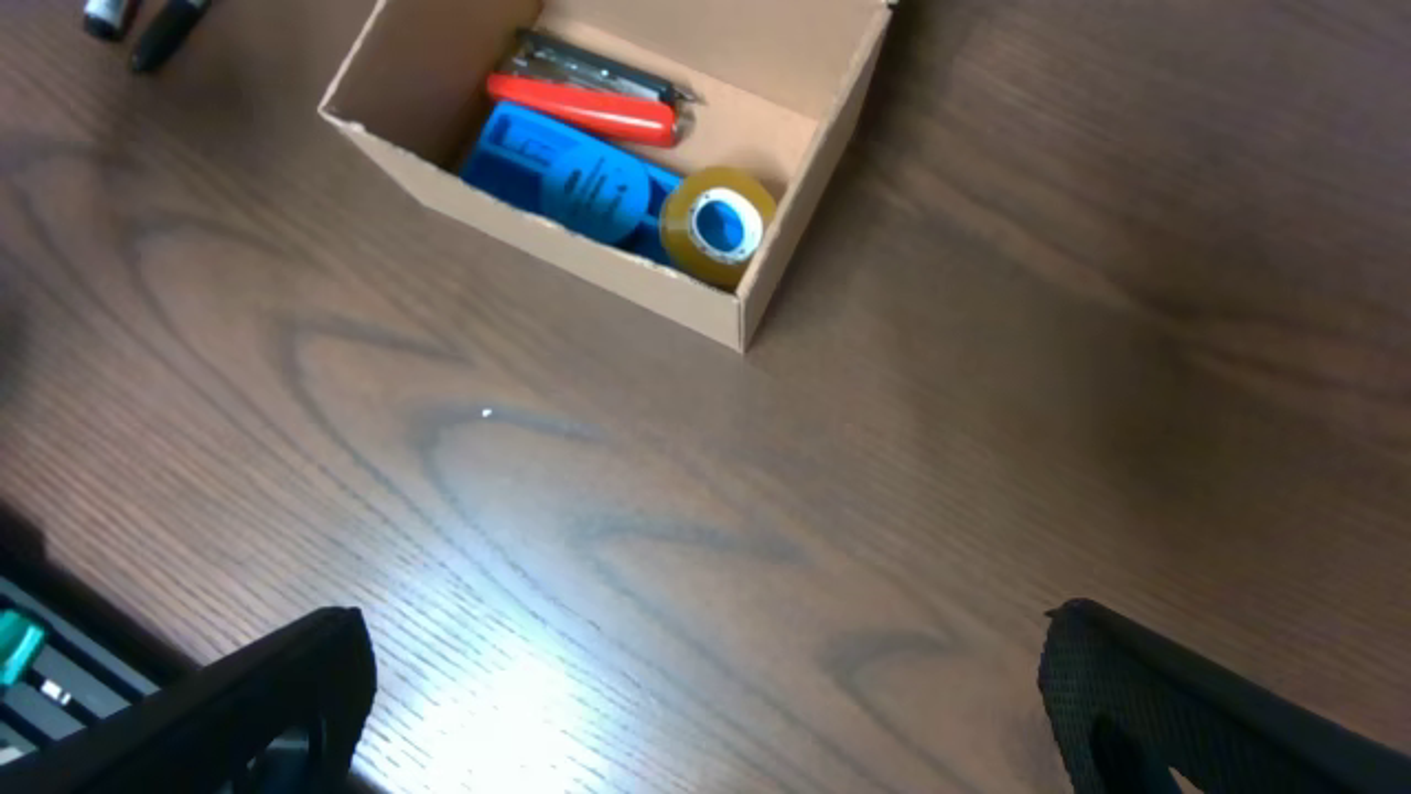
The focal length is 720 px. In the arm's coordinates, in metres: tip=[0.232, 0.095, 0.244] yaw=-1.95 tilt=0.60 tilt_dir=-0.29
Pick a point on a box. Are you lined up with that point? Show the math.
Box: pixel (772, 58)
Where the gripper would land if lowered straight down: (731, 555)
Gap right in the picture ≈ 0.021 m
Gap up in the picture ≈ 0.232 m
Picture right, in the arm's axes = (cos(yaw), sin(yaw)) = (cos(-1.95), sin(-1.95)) = (-0.370, -0.929)
Picture up, in the arm's axes = (-sin(yaw), cos(yaw)) = (0.929, -0.370)
Move = gap right × picture right + gap up × picture up = 0.021 × (-0.370, -0.929) + 0.232 × (0.929, -0.370) = (0.208, -0.105) m
New position = tip + move = (0.232, 0.095) + (0.208, -0.105) = (0.440, -0.010) m
Distance to move = √(0.208² + (-0.105)²) = 0.233 m
Lined up (within 0.02 m)? 0.233 ≥ 0.02, so no
